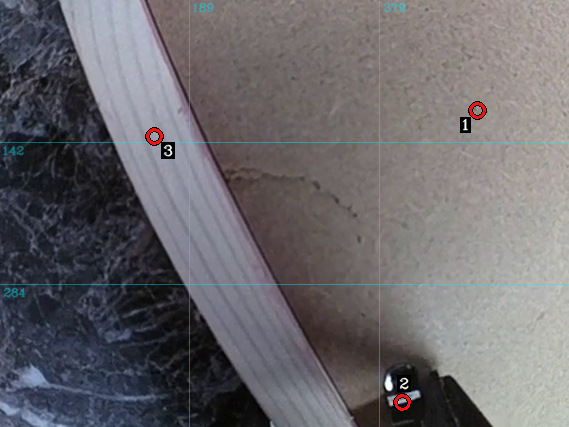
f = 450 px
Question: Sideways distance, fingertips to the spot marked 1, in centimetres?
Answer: 2.9 centimeters right, approximately.

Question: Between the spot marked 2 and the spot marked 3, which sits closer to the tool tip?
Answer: The closer one is the spot marked 2.

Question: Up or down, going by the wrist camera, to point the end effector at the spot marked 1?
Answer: It has to go up to point at the spot marked 1.

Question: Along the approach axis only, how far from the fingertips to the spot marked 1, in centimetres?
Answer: Something like 3.2 centimeters.

